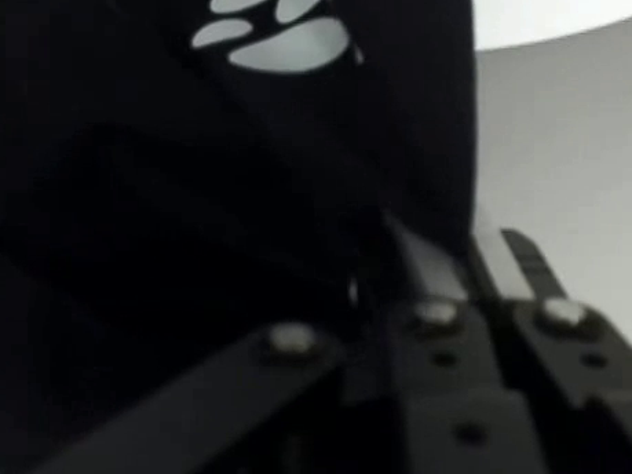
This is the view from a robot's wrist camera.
(1) distance from camera to the spot at pixel <117, 427> (cm)?
Solution: 10.7
(2) Between the spot at pixel <624, 109> and the spot at pixel <373, 346>, what's closest to the camera?
Solution: spot at pixel <373, 346>
(3) Tell me the distance between the camera and the spot at pixel <404, 250>. I need it in cm.
Solution: 15.6
(4) Between the spot at pixel <594, 358> and the spot at pixel <117, 427>, how far is it (cm)?
Solution: 5.7
